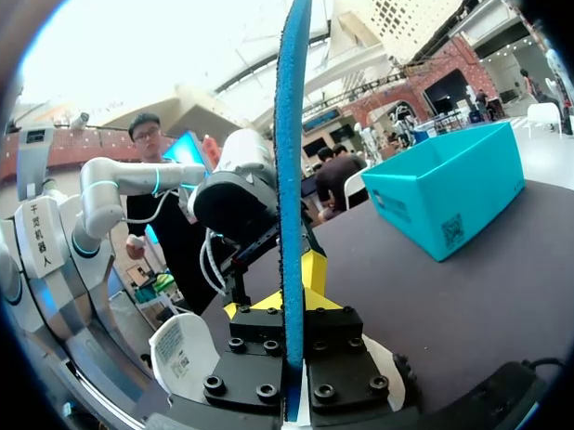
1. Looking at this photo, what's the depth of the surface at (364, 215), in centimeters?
63.9 centimeters
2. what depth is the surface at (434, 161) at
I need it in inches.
19.6 inches
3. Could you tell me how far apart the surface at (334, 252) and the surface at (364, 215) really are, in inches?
8.5 inches
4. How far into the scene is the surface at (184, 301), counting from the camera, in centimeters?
180.3 centimeters
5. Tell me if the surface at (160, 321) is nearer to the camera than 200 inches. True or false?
true
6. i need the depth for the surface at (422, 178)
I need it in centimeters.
20.7 centimeters
